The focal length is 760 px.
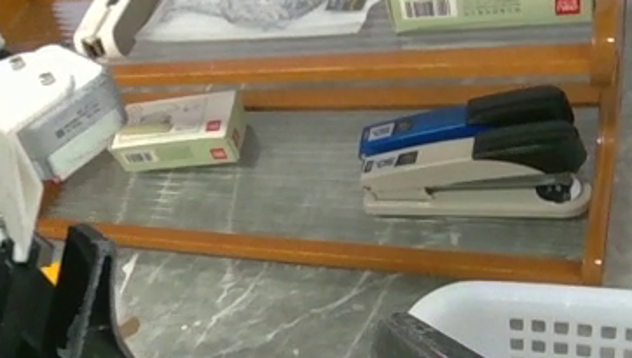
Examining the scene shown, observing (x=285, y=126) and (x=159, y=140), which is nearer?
(x=159, y=140)

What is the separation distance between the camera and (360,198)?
2.012 feet

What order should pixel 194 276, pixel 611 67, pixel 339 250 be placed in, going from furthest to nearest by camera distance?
pixel 194 276 > pixel 339 250 > pixel 611 67

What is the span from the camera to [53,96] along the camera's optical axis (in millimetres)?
246

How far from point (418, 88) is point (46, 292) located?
1.428ft

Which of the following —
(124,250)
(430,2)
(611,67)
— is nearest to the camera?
(611,67)

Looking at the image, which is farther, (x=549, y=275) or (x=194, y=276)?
(x=194, y=276)

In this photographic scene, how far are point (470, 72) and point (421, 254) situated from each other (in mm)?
145

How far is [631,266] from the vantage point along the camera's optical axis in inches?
20.37

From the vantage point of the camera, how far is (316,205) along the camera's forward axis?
621mm

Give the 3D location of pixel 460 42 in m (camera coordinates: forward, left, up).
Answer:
(0.470, -0.081, 0.079)

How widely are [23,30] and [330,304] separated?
36.3 centimetres

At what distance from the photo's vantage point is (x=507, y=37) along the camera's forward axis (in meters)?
0.462

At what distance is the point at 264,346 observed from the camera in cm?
53.6

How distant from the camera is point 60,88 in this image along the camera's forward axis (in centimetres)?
24.9

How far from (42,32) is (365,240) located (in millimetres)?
330

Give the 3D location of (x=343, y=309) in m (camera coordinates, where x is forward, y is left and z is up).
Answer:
(0.543, -0.017, -0.093)

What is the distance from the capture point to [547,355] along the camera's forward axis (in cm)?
40.6

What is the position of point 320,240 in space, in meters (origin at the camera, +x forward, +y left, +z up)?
(0.592, -0.001, -0.048)

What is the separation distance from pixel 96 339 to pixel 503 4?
30.0 centimetres

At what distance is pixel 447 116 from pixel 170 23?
214mm

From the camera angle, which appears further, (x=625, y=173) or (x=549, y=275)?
(x=625, y=173)

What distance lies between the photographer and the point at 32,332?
27.1 cm
